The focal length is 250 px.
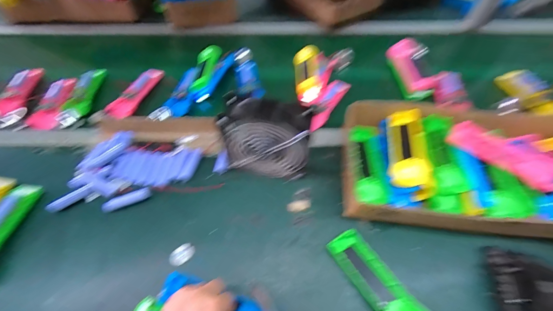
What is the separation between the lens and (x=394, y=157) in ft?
1.432

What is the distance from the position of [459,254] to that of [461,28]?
0.698 m

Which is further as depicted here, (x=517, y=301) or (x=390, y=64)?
(x=390, y=64)

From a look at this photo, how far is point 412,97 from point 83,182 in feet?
2.371

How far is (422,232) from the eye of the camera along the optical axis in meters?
0.413

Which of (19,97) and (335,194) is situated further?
(19,97)

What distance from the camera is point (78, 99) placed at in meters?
0.584

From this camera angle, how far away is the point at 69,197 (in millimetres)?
444

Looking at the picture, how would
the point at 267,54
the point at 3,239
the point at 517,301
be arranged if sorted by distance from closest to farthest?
the point at 517,301 → the point at 3,239 → the point at 267,54

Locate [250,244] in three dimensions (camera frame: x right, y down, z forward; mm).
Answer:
(-42, 145, 409)

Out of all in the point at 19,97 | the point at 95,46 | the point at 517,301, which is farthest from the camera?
the point at 95,46

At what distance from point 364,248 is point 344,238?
0.107 ft

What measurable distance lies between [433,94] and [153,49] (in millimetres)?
843

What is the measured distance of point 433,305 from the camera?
1.174ft

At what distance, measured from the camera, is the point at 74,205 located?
1.472ft

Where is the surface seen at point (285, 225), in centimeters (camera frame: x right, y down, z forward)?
(1.6, 11.9, 42.4)

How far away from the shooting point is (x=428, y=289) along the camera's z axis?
1.213 ft

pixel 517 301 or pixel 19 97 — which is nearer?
pixel 517 301

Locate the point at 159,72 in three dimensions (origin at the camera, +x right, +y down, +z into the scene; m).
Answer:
(-0.293, -0.207, 0.626)

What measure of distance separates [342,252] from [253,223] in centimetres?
15.2

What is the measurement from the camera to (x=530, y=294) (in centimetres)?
32.4

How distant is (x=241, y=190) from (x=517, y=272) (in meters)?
0.424

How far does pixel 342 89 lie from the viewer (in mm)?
590
